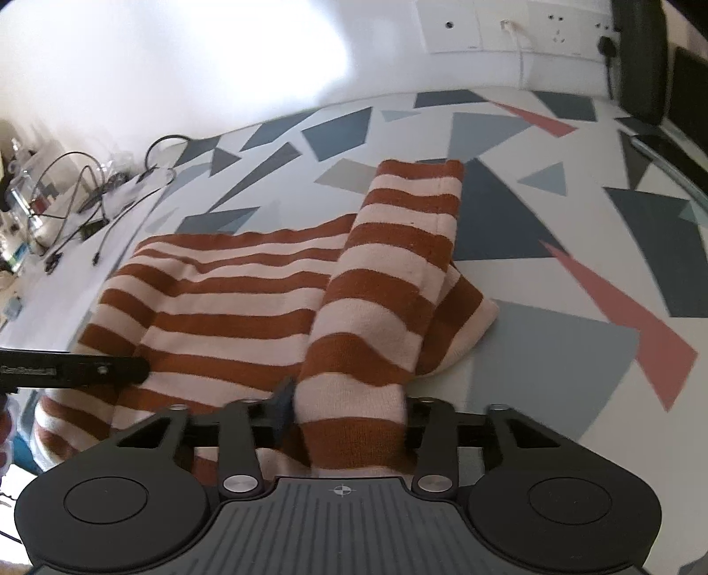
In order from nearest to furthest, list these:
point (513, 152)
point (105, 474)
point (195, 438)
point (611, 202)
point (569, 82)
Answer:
point (105, 474)
point (195, 438)
point (611, 202)
point (513, 152)
point (569, 82)

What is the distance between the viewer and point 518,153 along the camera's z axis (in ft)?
0.872

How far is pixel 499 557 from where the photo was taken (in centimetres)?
3.6

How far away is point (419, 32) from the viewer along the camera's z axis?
0.346 meters

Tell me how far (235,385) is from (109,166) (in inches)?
30.87

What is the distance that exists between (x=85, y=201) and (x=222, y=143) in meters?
0.454

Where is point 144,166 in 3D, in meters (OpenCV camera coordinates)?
(-0.442, -0.327, 0.617)

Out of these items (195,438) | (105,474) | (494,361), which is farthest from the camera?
(494,361)

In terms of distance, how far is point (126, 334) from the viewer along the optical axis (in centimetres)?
19.3

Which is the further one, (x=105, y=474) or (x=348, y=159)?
(x=348, y=159)

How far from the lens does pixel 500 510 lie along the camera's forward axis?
1.83 inches

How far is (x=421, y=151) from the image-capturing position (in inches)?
12.10

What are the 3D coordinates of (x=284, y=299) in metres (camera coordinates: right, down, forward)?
(-0.029, -0.006, 0.181)

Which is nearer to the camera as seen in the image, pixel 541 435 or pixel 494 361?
pixel 541 435

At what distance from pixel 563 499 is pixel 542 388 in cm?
11.7

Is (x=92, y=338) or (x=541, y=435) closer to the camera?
(x=541, y=435)

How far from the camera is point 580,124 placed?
27.5 cm

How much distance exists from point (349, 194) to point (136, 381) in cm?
23.2

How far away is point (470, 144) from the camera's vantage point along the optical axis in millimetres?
295

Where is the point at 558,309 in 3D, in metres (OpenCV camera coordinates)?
(0.130, 0.000, 0.166)

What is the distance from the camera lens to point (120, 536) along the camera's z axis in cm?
3.6

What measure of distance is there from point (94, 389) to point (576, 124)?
53.0 cm

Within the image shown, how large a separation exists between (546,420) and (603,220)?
17.1 centimetres
